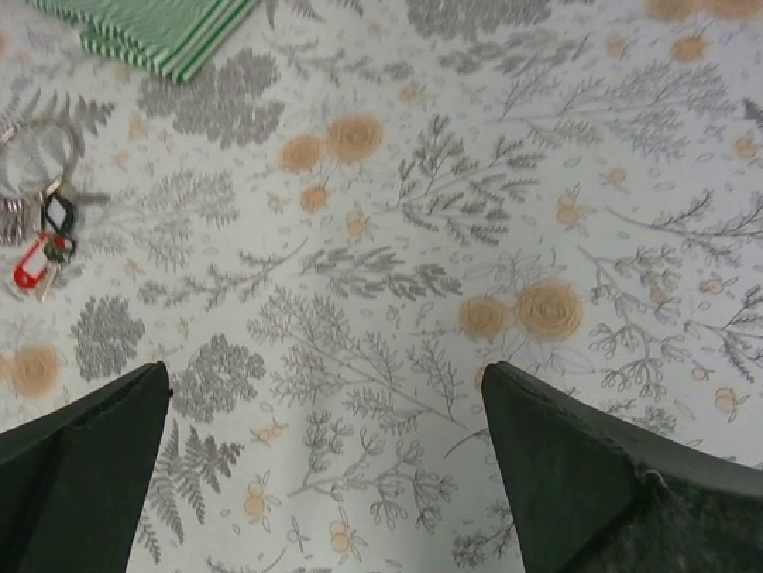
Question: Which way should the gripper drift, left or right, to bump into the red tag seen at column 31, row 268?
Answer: left

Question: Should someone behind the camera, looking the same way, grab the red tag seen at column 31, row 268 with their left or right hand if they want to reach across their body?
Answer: right

